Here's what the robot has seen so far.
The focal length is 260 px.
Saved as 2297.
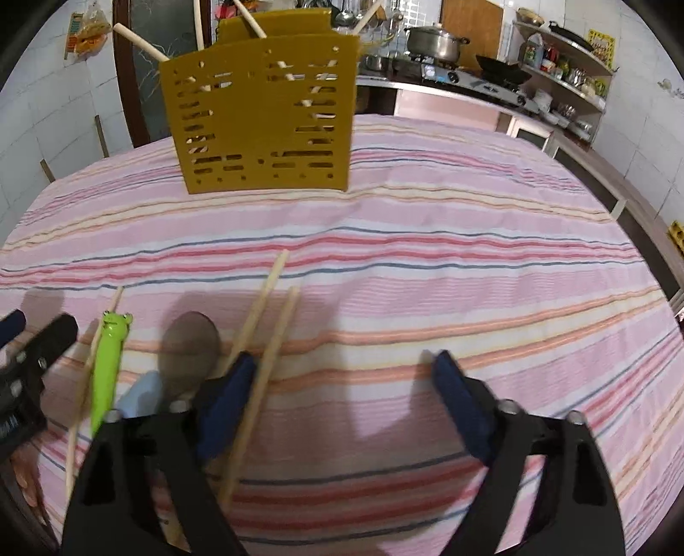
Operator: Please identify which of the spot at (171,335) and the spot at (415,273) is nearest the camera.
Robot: the spot at (171,335)
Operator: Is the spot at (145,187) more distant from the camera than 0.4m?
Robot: No.
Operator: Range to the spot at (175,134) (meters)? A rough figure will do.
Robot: It's roughly 0.16m from the lens.
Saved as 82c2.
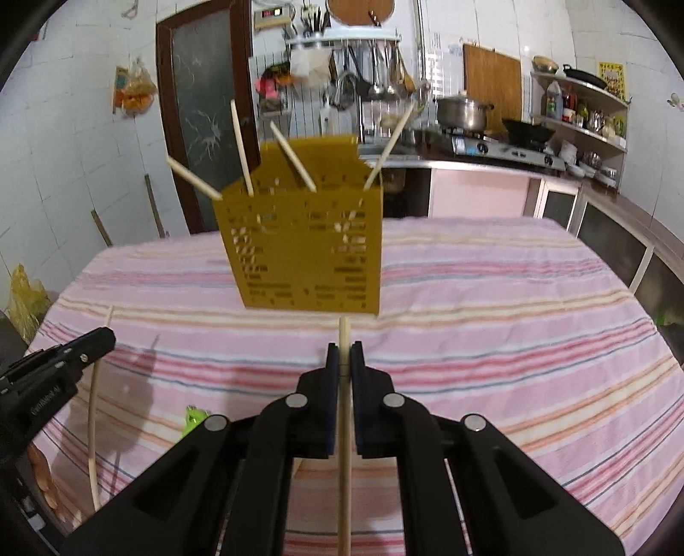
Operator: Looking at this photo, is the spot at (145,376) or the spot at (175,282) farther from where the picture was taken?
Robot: I think the spot at (175,282).
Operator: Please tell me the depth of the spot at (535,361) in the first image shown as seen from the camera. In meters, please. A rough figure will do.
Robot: Roughly 0.12m.
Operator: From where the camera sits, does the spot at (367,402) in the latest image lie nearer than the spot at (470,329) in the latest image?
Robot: Yes.
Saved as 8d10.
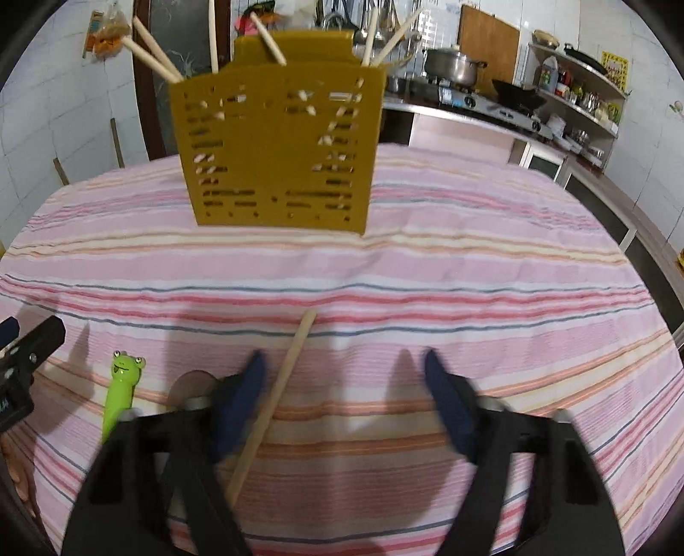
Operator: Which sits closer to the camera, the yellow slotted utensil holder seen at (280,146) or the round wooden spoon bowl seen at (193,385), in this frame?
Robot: The nearer one is the round wooden spoon bowl.
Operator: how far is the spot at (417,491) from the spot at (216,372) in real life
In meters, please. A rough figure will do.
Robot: roughly 0.12m
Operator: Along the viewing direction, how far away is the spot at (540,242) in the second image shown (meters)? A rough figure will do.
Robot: Around 0.35m.
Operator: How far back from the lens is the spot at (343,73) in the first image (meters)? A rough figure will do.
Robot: Estimated at 0.14m.
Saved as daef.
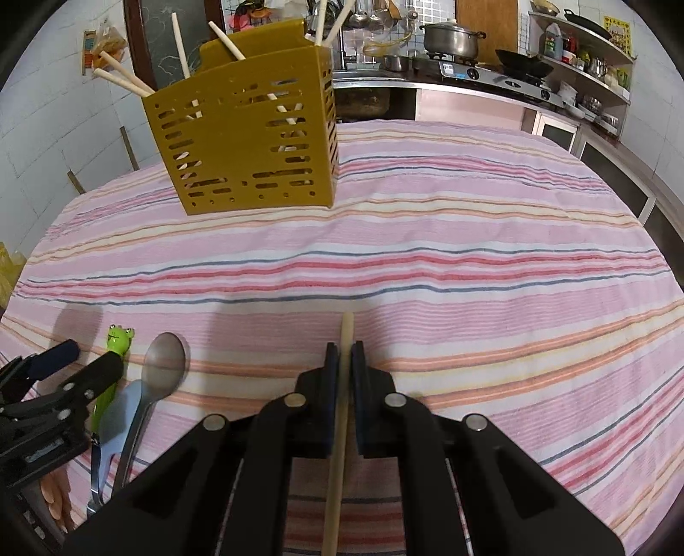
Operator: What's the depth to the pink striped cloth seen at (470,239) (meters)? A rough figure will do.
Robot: It's about 0.17m away.
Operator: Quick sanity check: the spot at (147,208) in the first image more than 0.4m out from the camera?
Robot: No.
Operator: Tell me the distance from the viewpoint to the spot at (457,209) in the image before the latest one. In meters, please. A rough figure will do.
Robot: The depth is 0.24m.
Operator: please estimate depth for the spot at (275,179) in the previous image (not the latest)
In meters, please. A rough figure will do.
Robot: The depth is 0.18m.
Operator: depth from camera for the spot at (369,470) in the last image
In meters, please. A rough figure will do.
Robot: About 0.09m.
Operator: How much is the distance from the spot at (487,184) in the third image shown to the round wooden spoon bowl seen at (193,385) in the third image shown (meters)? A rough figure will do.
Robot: Close to 0.36m.
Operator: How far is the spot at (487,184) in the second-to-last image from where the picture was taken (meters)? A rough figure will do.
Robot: Depth: 0.29m.
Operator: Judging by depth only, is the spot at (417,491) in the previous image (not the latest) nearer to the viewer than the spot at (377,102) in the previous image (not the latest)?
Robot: Yes.
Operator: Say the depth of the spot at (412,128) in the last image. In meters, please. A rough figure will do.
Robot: Maybe 0.30m.
